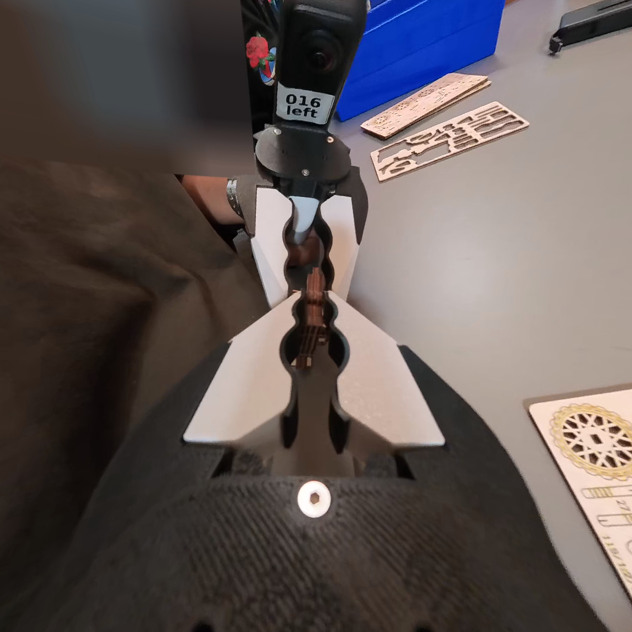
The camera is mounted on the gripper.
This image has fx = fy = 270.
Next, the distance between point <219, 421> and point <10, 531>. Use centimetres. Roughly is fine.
15 cm

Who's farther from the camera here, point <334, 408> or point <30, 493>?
Point <30, 493>

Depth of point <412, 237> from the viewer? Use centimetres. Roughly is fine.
26 cm

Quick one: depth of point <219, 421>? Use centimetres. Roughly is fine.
7 cm

